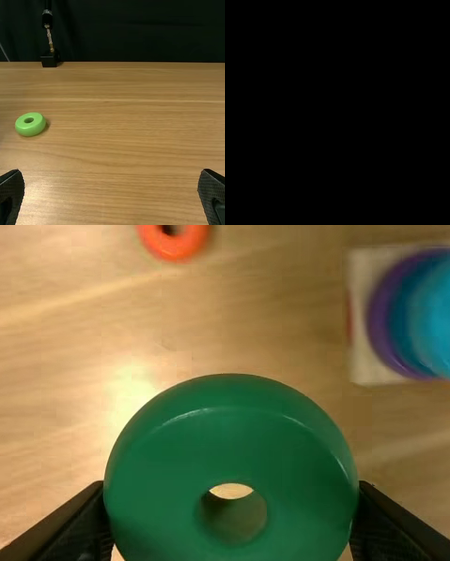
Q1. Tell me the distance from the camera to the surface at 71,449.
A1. About 26.5 centimeters

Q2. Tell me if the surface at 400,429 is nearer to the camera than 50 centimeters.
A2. Yep

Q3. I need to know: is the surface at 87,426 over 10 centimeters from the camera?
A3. Yep

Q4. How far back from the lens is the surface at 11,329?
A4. About 24.5 centimeters

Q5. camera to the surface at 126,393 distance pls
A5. About 25.6 centimeters

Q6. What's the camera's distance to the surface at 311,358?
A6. About 25.2 centimeters

